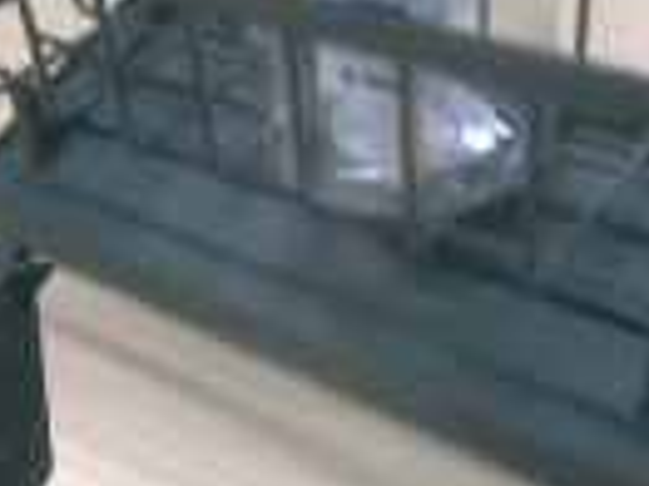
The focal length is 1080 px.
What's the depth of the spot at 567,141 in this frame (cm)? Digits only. 27.5
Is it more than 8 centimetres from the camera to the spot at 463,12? Yes
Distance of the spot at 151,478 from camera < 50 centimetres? Yes
